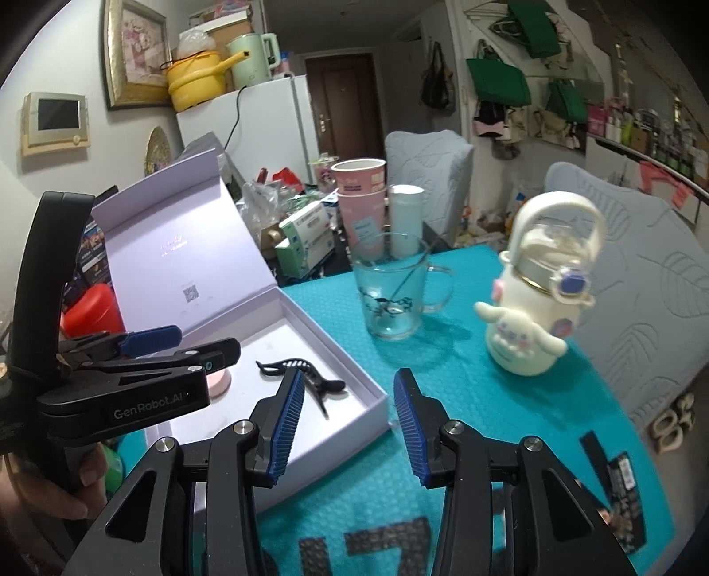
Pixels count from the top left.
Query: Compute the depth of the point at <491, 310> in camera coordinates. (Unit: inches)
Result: 9.2 inches
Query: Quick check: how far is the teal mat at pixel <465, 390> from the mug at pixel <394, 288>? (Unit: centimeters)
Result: 13.4 centimeters
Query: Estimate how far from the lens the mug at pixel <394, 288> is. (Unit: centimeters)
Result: 27.5 centimeters
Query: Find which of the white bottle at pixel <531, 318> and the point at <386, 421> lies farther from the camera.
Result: the point at <386, 421>
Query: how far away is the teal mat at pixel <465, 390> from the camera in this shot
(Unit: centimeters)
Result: 26.2 centimeters
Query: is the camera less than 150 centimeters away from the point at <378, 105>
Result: no
